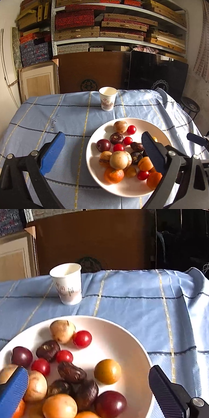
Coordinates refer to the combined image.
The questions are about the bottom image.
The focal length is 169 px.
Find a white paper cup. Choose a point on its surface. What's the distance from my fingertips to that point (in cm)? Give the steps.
Where the fingertips would meet: at (90, 368), depth: about 12.9 cm
White paper cup: at (67, 286), depth: about 36.7 cm
Ahead = object depth - fingertip depth = 36.7 - 12.9 = 23.8 cm
Right of the fingertips: about -5.0 cm
Down from the fingertips: about -11.6 cm
Total distance = sqrt(ahead^2 + right^2 + down^2) = sqrt(23.8^2 + (-5.0)^2 + (-11.6)^2) = 26.9 cm
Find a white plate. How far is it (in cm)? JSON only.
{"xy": [115, 332], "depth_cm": 27.8}
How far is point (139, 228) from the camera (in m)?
0.948
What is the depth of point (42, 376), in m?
0.219
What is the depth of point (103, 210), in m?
0.932
